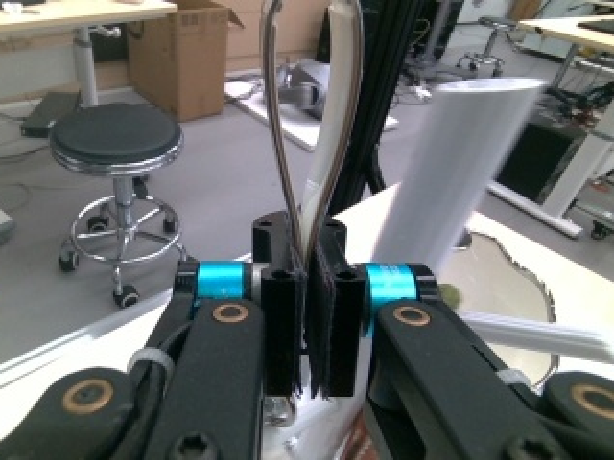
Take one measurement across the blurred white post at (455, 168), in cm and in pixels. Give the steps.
True size ≈ 1.9 cm
Edge pixels: (415, 147), (486, 185)
Size in pixels = √((486 − 415)² + (185 − 147)²) = 81 px
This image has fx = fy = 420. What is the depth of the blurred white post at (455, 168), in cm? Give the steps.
Distance = focal length × true size ÷ size in pixels = 420 × 1.9 ÷ 81 = 9.9 cm
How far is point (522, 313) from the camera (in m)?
0.31
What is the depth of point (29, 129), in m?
1.84
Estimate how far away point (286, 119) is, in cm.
219.2
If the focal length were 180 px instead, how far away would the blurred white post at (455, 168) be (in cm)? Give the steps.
Distance = focal length × true size ÷ size in pixels = 180 × 1.9 ÷ 81 = 4.2 cm
